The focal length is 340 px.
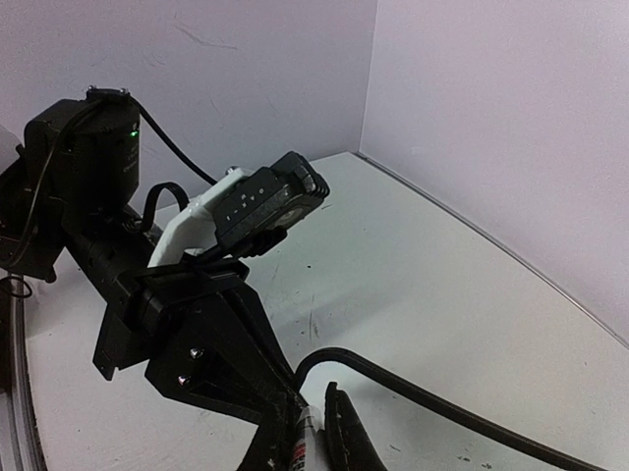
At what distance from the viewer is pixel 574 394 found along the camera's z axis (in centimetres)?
30.4

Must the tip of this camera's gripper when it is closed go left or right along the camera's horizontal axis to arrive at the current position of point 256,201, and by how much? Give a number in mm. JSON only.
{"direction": "left", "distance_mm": 25}

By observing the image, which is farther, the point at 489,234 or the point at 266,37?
the point at 489,234

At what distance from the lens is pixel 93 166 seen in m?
0.153

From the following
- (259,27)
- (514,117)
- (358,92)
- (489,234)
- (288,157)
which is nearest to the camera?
(288,157)

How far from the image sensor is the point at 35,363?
30.3 cm

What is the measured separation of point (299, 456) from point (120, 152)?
168 mm

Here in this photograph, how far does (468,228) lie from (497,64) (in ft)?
0.964

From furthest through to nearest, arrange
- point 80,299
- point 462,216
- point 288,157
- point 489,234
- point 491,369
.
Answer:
1. point 462,216
2. point 489,234
3. point 80,299
4. point 491,369
5. point 288,157

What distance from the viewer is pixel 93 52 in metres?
0.371

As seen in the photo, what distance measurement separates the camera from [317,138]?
73.1cm

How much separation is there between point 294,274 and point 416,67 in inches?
18.51

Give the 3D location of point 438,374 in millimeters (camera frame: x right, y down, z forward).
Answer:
(148, 156, 344)

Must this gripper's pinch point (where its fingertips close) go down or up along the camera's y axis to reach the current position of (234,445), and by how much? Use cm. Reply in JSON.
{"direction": "down", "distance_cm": 14.7}

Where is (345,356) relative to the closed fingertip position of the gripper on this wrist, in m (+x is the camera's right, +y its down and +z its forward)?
(0.015, 0.003, 0.052)

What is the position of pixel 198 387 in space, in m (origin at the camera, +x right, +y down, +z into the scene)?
(-0.059, 0.080, 0.162)

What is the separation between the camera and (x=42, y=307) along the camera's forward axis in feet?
1.213

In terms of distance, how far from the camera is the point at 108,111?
159 millimetres

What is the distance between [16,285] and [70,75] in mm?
323

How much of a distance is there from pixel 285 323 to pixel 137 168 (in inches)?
10.46

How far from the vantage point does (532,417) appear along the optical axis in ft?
0.952

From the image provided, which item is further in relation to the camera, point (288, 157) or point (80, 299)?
point (80, 299)

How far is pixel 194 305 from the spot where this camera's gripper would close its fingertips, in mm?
81

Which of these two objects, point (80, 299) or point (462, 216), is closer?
point (80, 299)

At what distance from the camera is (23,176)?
16.2cm

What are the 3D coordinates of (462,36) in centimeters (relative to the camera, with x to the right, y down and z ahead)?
(27.0, -35.0, 48.0)

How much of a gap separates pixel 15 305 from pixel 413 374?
0.544 metres
